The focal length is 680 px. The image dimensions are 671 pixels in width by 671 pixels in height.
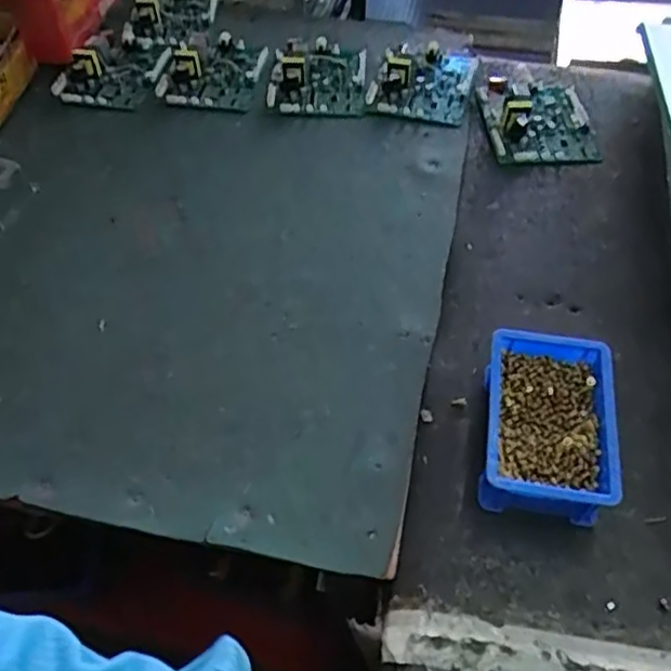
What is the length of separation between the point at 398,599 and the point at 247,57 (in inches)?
29.23

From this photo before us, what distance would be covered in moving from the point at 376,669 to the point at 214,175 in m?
0.555

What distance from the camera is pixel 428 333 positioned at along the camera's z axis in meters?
0.665

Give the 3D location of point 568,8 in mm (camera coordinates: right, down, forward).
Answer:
(473, -664, 1384)

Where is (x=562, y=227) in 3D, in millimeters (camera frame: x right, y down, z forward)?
(252, -120, 758)

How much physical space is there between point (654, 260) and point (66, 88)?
74.3 centimetres

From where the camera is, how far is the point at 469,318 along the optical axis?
0.677m

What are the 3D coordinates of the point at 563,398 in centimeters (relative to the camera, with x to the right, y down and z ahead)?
(19.5, 5.4, 58.3)

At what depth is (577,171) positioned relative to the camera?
2.706 feet

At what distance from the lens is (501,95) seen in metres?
0.900

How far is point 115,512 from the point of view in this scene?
0.550 metres

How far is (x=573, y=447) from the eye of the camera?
54.5cm

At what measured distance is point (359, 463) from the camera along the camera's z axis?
1.884 feet

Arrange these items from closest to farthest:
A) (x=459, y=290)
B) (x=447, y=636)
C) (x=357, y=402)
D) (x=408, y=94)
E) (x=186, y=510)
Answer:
(x=447, y=636), (x=186, y=510), (x=357, y=402), (x=459, y=290), (x=408, y=94)

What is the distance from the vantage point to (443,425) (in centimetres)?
60.1

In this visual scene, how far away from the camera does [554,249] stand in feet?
2.418

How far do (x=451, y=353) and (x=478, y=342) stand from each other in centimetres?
2.9

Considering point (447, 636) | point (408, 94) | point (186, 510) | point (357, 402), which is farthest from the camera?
point (408, 94)

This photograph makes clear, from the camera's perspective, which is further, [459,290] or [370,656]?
[459,290]

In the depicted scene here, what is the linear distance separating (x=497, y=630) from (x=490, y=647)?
14 millimetres

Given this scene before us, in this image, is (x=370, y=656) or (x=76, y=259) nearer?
(x=370, y=656)

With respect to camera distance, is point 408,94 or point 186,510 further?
point 408,94

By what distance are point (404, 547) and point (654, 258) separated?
0.422 m
